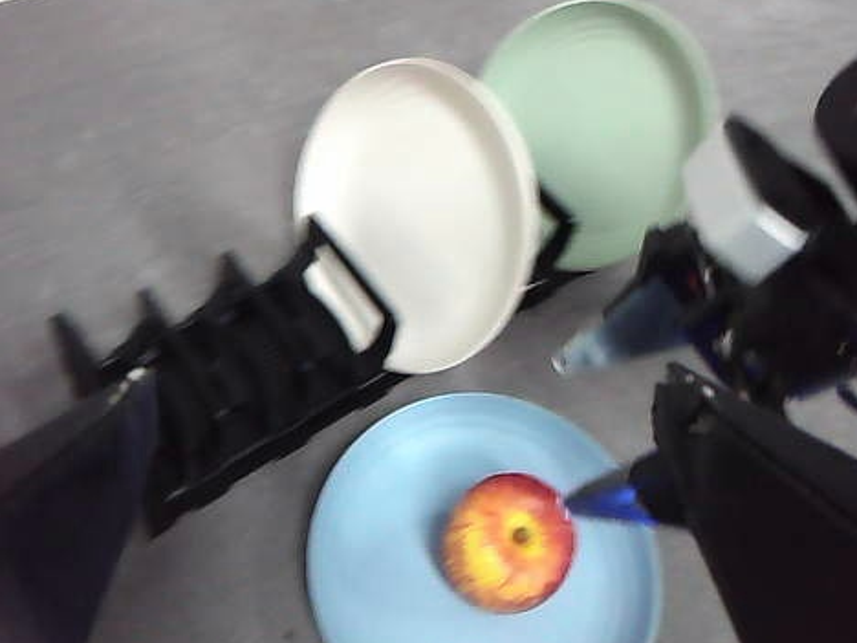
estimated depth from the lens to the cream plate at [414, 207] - 56.8 cm.
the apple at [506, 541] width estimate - 7.0 cm.
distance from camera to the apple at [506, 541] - 45.4 cm.
